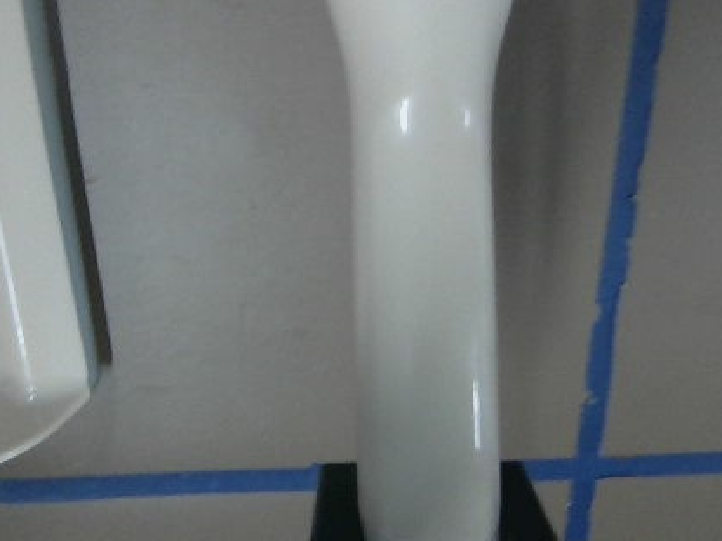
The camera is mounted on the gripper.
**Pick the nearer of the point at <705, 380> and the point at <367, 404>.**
The point at <367, 404>.

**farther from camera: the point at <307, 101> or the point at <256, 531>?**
That's the point at <256, 531>.

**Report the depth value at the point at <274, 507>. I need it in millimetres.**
Around 300 mm.

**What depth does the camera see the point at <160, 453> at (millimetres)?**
I'd say 287 mm.

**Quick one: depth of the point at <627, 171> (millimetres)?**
260 mm or so.

